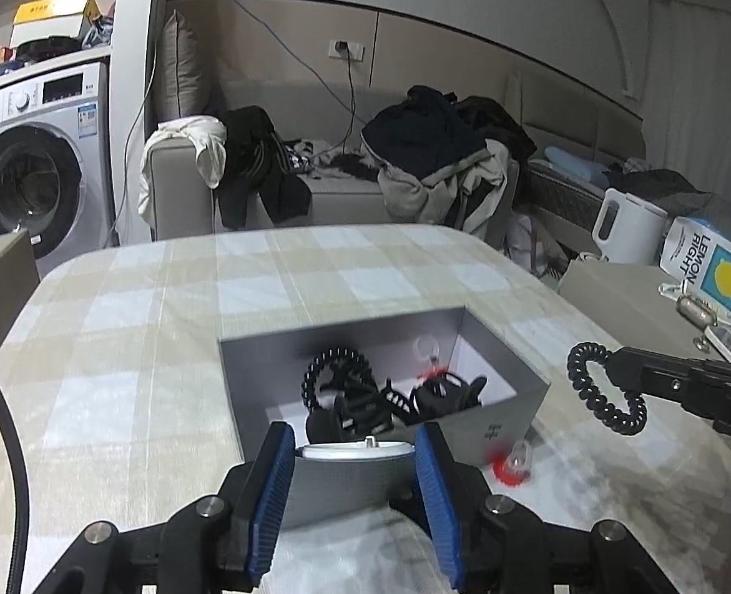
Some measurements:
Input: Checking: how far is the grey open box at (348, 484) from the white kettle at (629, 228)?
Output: ~977 millimetres.
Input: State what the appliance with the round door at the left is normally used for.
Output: It is normally used for washing clothes.
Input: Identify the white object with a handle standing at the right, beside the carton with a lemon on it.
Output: It is a white kettle.
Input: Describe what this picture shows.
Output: A gripper with blue-lined fingers holds a white object in front of an open grey box of black items on a checked tablecloth, with another arm holding a black coil at the right and a clothes-strewn sofa behind.
